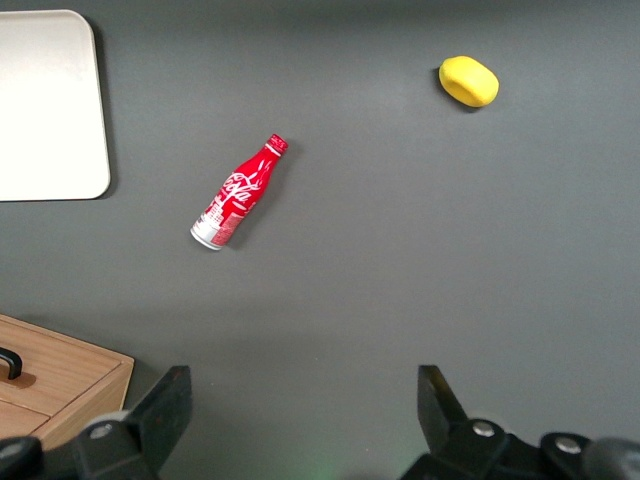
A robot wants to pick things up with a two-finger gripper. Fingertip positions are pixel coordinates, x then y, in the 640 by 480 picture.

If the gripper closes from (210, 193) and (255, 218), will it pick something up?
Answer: Yes

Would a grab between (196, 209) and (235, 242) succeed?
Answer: No

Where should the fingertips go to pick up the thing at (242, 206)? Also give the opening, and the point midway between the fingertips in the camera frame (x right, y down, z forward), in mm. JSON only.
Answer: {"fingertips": [[224, 176], [262, 207]], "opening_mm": 71, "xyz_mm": [-119, -72, 568]}

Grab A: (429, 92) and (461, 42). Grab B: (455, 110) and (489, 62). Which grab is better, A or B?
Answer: B

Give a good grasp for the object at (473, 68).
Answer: [[440, 101], [497, 66]]

